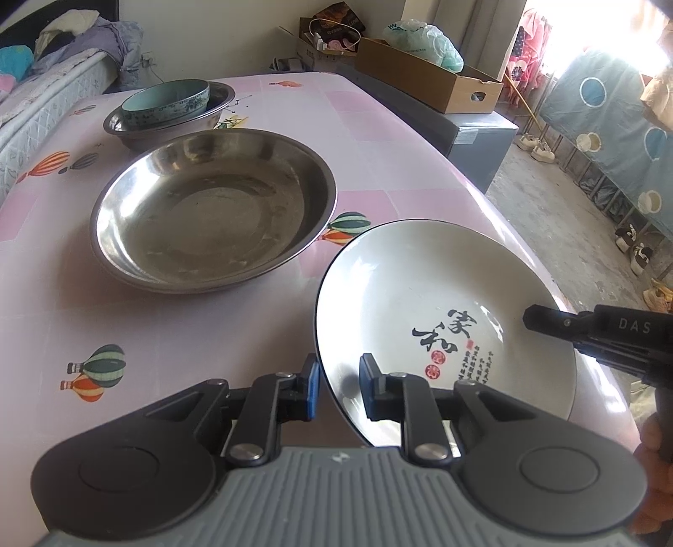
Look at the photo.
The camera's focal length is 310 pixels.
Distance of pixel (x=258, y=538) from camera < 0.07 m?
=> yes
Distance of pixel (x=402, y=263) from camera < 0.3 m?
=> yes
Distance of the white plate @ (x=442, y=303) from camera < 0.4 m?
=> yes
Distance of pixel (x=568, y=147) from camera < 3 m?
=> yes
